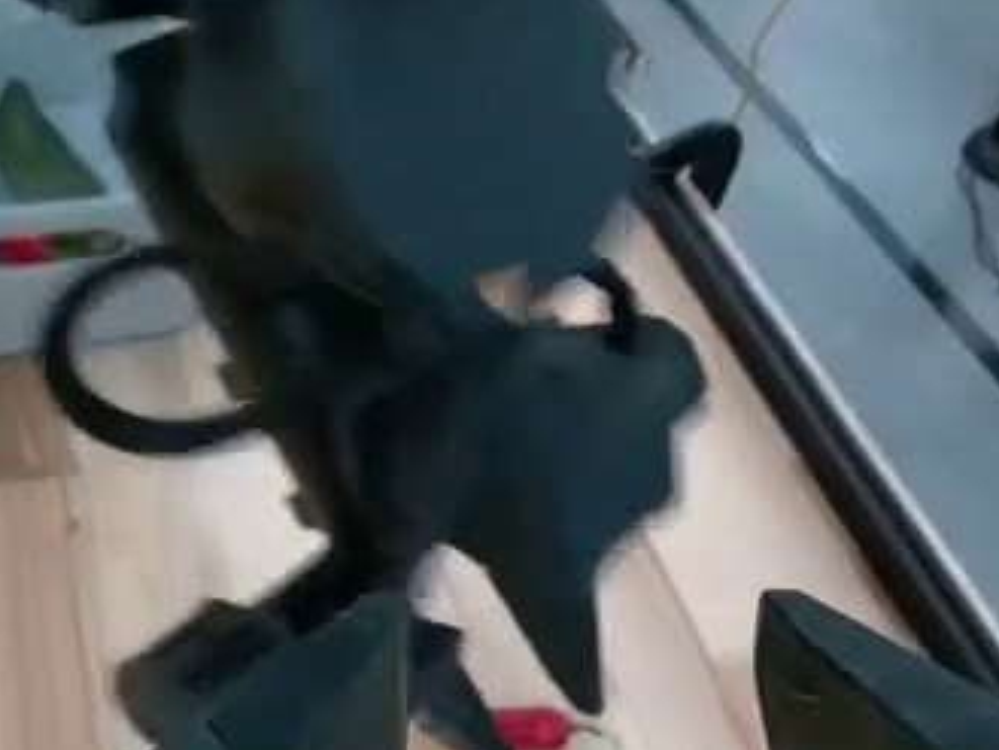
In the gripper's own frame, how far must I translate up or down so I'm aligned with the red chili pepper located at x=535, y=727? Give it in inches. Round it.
6 down

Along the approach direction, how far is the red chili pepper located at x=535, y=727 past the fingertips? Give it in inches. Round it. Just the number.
8

